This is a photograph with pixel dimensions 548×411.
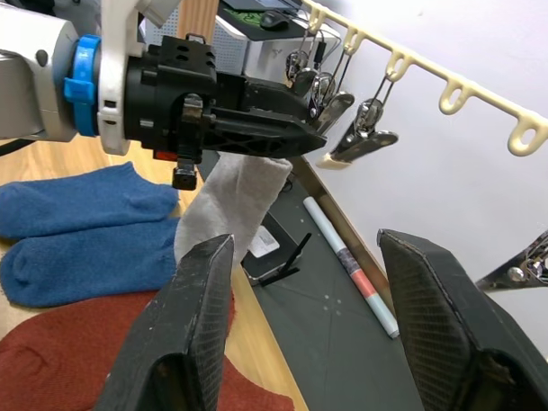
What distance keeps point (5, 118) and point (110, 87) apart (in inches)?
2.14

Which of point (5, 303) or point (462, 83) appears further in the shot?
point (5, 303)

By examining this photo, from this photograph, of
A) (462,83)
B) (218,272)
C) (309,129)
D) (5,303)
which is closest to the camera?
(218,272)

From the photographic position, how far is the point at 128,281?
313 mm

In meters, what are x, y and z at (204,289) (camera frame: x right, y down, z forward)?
(-0.014, 0.017, 0.070)

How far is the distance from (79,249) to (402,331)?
1.036 feet

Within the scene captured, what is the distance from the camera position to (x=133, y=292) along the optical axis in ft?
1.02

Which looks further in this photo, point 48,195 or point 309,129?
point 48,195

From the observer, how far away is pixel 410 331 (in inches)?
3.23

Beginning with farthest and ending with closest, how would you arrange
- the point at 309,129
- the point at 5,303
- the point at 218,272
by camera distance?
the point at 5,303 → the point at 309,129 → the point at 218,272

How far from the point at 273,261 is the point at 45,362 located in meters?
0.86

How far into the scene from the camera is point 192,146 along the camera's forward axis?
17.7cm

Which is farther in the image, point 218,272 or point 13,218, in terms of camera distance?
point 13,218

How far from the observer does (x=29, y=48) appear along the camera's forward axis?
0.511 ft

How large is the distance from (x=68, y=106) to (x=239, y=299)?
0.746ft

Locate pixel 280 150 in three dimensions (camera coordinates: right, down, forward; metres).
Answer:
(0.004, -0.030, 0.192)

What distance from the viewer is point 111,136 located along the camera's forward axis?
7.13 inches

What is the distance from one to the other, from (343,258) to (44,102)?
114.5cm

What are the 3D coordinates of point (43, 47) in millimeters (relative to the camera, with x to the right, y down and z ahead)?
(-104, -72, 158)

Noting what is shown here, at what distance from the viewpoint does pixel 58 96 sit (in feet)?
0.56

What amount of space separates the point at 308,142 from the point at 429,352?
0.456 feet

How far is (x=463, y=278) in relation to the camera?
0.07m

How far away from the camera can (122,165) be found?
0.41 metres
